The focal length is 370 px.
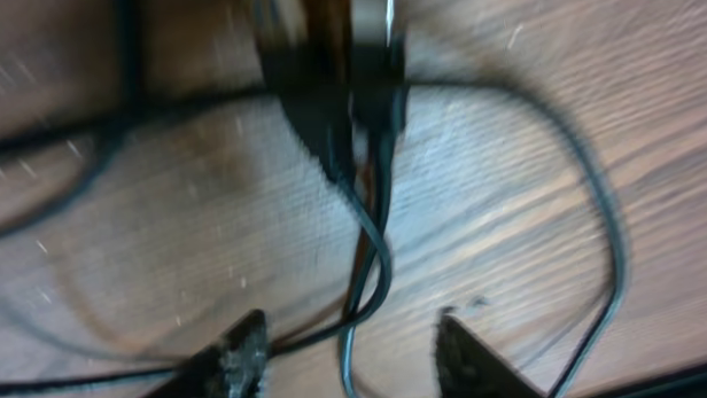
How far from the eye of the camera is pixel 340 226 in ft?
0.392

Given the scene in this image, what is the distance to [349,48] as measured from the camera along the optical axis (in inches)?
2.99

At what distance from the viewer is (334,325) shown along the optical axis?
0.154 metres

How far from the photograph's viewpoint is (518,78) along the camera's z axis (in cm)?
9.5

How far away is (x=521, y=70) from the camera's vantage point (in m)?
0.093

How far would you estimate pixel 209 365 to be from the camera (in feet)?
0.212

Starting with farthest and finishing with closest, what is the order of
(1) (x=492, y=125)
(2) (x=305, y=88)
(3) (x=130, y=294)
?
(3) (x=130, y=294)
(1) (x=492, y=125)
(2) (x=305, y=88)

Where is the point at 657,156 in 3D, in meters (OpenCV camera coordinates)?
(0.097, -0.014, 0.117)

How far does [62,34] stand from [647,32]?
134 mm

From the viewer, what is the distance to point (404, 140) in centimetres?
10.2

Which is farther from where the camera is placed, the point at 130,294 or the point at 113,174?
the point at 130,294

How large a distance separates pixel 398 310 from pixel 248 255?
0.219 feet

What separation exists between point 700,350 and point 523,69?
237mm

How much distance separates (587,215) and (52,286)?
182 mm

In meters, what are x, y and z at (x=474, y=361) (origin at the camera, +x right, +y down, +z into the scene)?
(0.022, 0.030, 0.068)

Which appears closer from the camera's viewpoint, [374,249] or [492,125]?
[492,125]

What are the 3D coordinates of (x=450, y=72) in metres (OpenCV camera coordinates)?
(0.024, -0.031, 0.092)

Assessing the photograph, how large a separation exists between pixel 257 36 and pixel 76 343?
0.137 metres

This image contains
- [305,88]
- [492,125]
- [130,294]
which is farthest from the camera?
[130,294]

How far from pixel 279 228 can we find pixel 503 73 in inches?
3.03

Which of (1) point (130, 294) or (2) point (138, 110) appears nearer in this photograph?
(2) point (138, 110)

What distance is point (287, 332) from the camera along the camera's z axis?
0.153 m

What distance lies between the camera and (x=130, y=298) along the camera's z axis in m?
0.129
